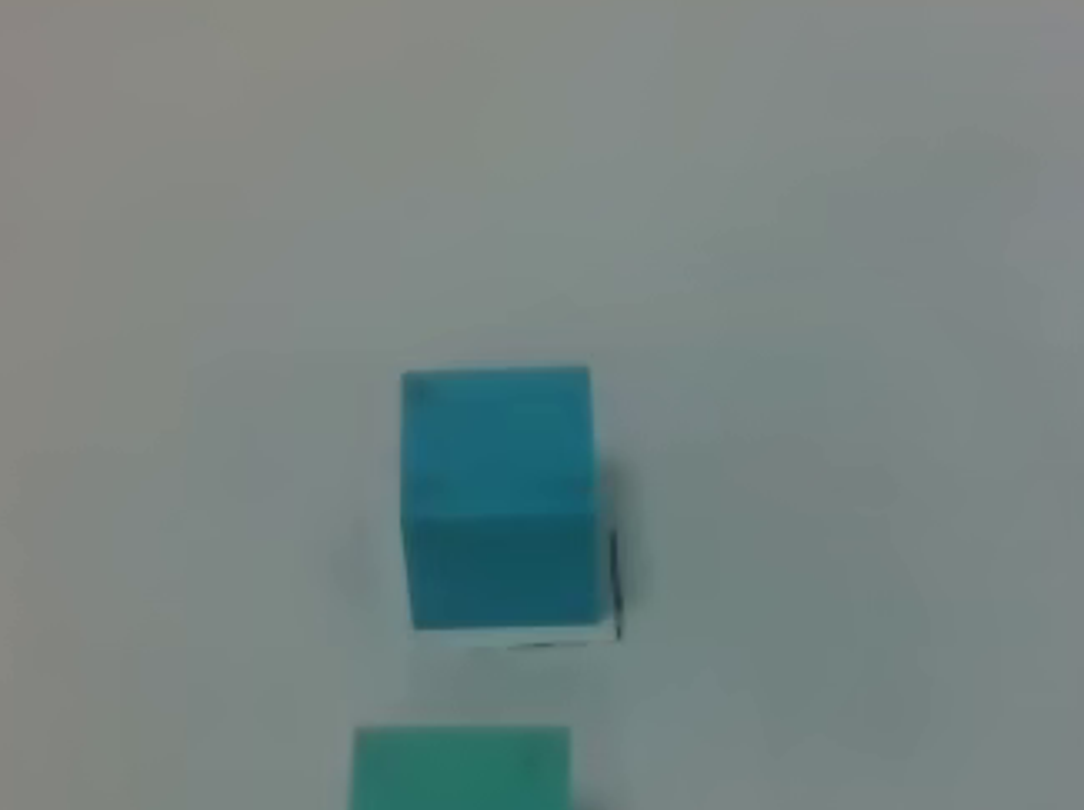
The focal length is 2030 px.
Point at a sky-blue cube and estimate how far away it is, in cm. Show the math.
Location: (498, 458)
Endpoints: (497, 372), (505, 629)
Span in the image = √((505 - 497)² + (629 - 372)²) = 257 px
Actual span ≈ 5.5 cm
Depth = focal length × actual span / span in the image = 2030 × 5.5 / 257 = 43.4 cm
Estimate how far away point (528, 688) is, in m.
0.433
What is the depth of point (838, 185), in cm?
53.5
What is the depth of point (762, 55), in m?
0.568
